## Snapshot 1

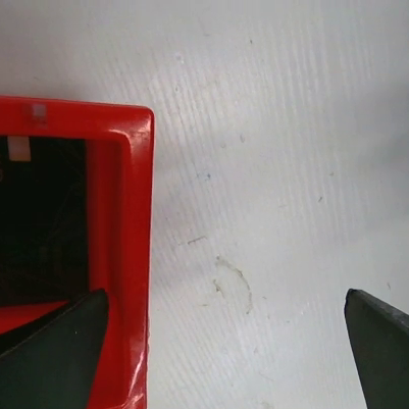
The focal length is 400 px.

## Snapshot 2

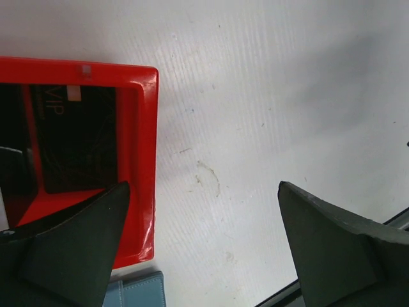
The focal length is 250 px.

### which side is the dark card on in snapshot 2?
Left

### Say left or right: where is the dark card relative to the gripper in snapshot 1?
Left

